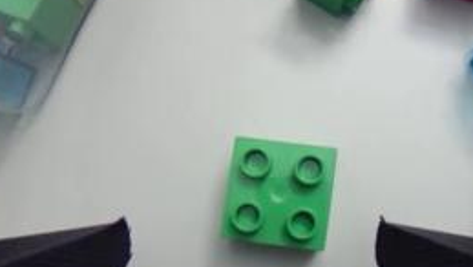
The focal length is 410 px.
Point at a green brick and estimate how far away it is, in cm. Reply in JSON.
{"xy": [278, 200], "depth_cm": 12.2}
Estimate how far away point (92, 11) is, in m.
0.164
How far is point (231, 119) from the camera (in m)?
0.148
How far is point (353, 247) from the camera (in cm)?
13.4
